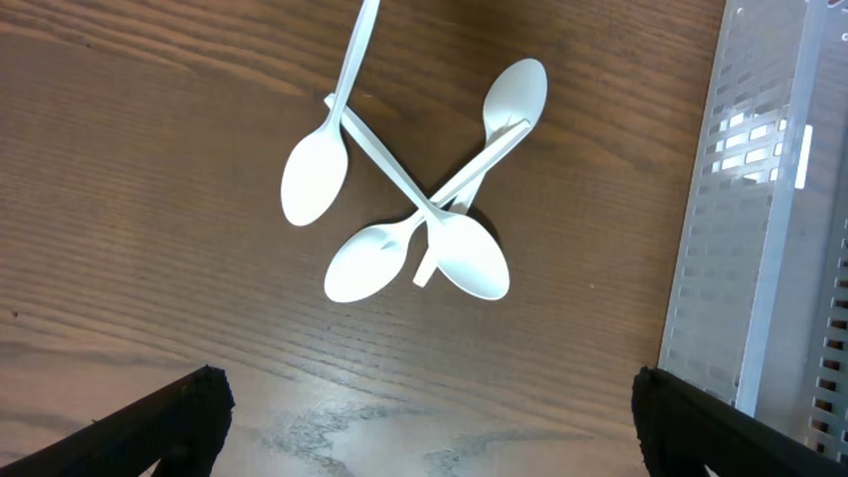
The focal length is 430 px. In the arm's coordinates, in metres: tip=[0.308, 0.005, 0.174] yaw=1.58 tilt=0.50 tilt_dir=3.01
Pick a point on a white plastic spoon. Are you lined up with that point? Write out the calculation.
White plastic spoon: pixel (369, 259)
Going straight down, the gripper lands at: (402, 302)
Offset right in the picture ≈ -0.022 m
Offset up in the picture ≈ 0.028 m
Picture right, in the arm's axes = (cos(yaw), sin(yaw)) = (cos(1.58), sin(1.58)) = (-0.009, 1.000)
Picture up, in the arm's axes = (-sin(yaw), cos(yaw)) = (-1.000, -0.009)
Move = offset right · picture right + offset up · picture up = -0.022 · (-0.009, 1.000) + 0.028 · (-1.000, -0.009) = (-0.028, -0.022) m
Goal = tip + move = (0.308, 0.005) + (-0.028, -0.022) = (0.280, -0.017) m
Length of the move = √((-0.028)² + (-0.022)²) = 0.036 m
Lined up (within 0.02 m)? 0.036 ≥ 0.02, so no
